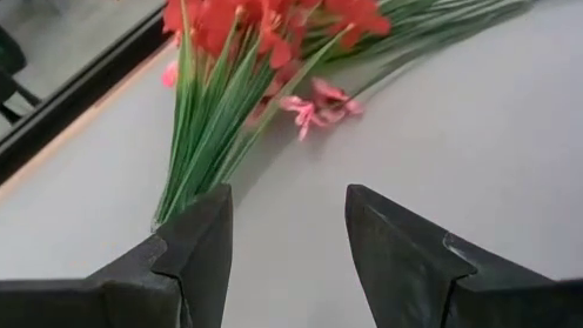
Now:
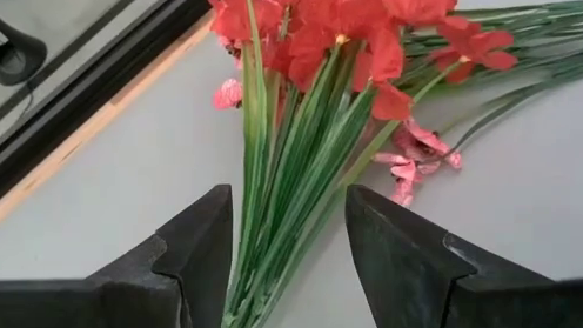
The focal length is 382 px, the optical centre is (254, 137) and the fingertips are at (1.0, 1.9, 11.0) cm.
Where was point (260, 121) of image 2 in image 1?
[183, 83]
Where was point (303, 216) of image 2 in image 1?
[223, 147]
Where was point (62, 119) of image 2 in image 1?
[51, 120]
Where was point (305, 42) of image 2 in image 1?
[216, 18]
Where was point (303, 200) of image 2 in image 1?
[219, 133]
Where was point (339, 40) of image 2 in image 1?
[238, 11]
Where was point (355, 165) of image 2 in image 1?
[265, 112]
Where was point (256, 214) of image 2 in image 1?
[180, 145]
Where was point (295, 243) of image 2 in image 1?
[220, 167]
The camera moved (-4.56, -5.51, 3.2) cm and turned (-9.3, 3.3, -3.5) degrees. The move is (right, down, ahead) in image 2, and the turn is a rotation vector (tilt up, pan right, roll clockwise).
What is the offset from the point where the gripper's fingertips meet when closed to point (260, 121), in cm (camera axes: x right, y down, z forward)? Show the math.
In image 1: (183, 83)
Lens distortion: small
With the camera's turn undone = (183, 83) rotated by (9.3, -3.3, 3.5) degrees = (162, 11)
Parallax in y = 11 - 121 = -110 px
Pixels from centre = 11 - 137 = -126 px
Depth = (focal length * move down - pixels from centre * move ahead) / parallax = (382 * (-5.51) - (-126) * 3.2) / (-110) = (-2104.82 - (-403.2)) / (-110) = -1701.62 / (-110) = 15.5 cm
Right of the camera = (x - centre x) * depth / focal length = (260 - 254) * 15.5 / 382 = 0.2 cm
Down from the camera = (y - centre y) * depth / focal length = (121 - 137) * 15.5 / 382 = -0.6 cm
From the fingertips = (right, down, depth) - fingertips = (0.2, -0.6, 15.5) - (1.0, 1.9, 11.0) = (-0.8, -2.5, 4.5) cm
Between the fingers? no
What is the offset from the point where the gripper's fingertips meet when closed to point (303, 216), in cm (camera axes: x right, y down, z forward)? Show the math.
In image 1: (223, 147)
Lens distortion: small
With the camera's turn undone = (223, 147) rotated by (9.3, -3.3, 3.5) degrees = (202, 82)
Parallax in y = 82 - 216 = -134 px
Pixels from centre = 82 - 137 = -55 px
Depth = (focal length * move down - pixels from centre * move ahead) / parallax = (382 * (-5.51) - (-55) * 3.2) / (-134) = (-2104.82 - (-176)) / (-134) = -1928.82 / (-134) = 14.4 cm
Right of the camera = (x - centre x) * depth / focal length = (303 - 254) * 14.4 / 382 = 1.8 cm
Down from the camera = (y - centre y) * depth / focal length = (216 - 137) * 14.4 / 382 = 3.0 cm
From the fingertips = (right, down, depth) - fingertips = (1.8, 3.0, 14.4) - (1.0, 1.9, 11.0) = (0.8, 1.1, 3.4) cm
Between the fingers? no
